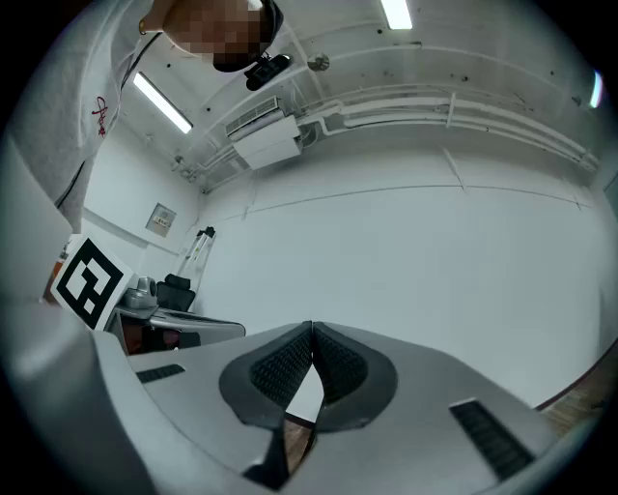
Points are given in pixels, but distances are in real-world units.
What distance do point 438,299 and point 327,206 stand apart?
3.737ft

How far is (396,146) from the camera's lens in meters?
1.293

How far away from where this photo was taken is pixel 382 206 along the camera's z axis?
3.644ft

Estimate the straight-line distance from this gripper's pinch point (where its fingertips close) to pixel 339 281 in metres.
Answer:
0.966

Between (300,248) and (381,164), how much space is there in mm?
1162

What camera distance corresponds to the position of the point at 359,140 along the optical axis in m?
1.534

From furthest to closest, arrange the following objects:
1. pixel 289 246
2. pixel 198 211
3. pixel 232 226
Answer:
pixel 198 211, pixel 232 226, pixel 289 246

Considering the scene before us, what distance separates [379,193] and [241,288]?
1.579m

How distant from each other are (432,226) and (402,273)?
1.421ft

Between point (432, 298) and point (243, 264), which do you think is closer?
point (432, 298)

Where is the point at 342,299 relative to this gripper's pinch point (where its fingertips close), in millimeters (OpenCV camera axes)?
(223, 315, 865)

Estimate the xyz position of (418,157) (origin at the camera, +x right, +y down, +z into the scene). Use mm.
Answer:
(1087, -906, 1141)

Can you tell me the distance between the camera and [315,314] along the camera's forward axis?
100.1cm

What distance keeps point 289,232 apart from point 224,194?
5.979 feet

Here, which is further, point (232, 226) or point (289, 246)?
point (232, 226)

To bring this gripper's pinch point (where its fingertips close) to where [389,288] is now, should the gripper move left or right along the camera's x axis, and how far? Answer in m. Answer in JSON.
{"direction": "right", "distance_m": 0.526}

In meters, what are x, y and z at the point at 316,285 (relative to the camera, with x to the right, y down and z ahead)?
(0.037, 0.298, 1.081)

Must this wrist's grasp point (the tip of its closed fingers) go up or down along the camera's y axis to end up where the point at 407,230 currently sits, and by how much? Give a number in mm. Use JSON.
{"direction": "up", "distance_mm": 171}

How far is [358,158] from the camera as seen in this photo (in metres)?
1.422

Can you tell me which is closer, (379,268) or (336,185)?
(379,268)

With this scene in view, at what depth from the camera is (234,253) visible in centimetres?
158.9

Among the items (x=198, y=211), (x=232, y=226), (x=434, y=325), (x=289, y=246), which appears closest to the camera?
(x=434, y=325)

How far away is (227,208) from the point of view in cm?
206.2

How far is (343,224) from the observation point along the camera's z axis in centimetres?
118.9

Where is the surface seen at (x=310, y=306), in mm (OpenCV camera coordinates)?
(-6, 449, 1035)

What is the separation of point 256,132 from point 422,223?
1.911 m

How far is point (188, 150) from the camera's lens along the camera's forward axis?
1743 mm
